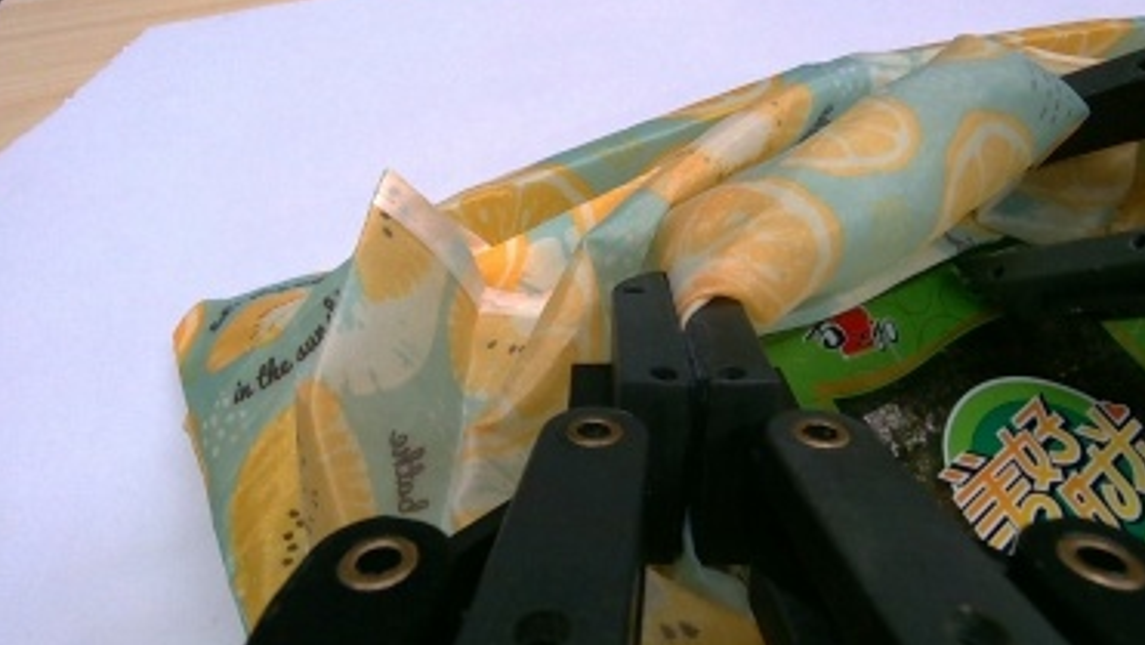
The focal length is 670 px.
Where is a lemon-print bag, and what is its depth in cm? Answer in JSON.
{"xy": [797, 195], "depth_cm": 10.8}
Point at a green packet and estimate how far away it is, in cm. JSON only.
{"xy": [1066, 415], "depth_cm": 15.9}
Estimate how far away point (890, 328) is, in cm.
16.6
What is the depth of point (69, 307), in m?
0.19
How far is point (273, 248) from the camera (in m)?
0.20
